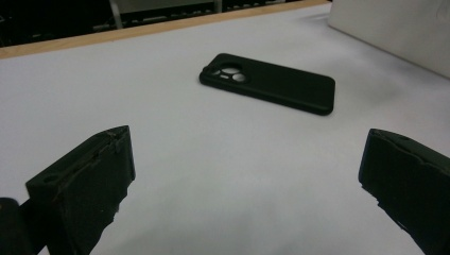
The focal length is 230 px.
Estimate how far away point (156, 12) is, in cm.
193.2
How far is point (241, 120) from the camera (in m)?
0.247
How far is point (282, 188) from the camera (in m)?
0.190
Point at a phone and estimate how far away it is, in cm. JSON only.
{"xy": [293, 87], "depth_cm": 27.9}
